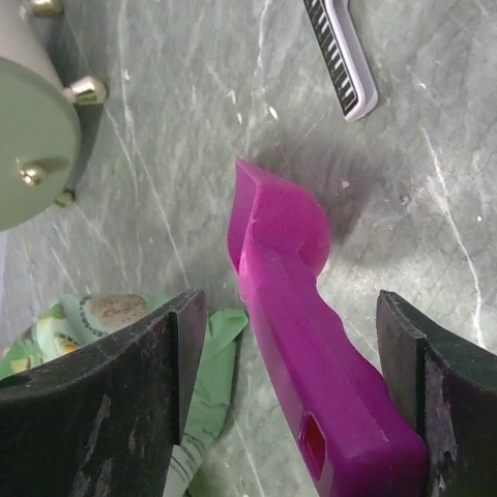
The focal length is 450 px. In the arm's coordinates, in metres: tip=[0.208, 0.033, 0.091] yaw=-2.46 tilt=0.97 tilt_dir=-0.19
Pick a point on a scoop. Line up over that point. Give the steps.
Scoop: pixel (362, 449)
Going straight down, the gripper lands at: (291, 302)
Gap right in the picture ≈ 0.054 m
Gap up in the picture ≈ -0.011 m
Picture right, in the arm's axes = (cos(yaw), sin(yaw)) = (cos(-2.46), sin(-2.46)) = (-0.777, -0.630)
Picture up, in the arm's axes = (-sin(yaw), cos(yaw)) = (0.630, -0.777)
Move = gap right · picture right + gap up · picture up = 0.054 · (-0.777, -0.630) + (-0.011) · (0.630, -0.777) = (-0.049, -0.025) m
Target = tip + move = (0.208, 0.033) + (-0.049, -0.025) = (0.159, 0.008) m
Distance to move = √((-0.049)² + (-0.025)²) = 0.055 m
Lined up before moving (within 0.02 m)? 0.055 ≥ 0.02, so no
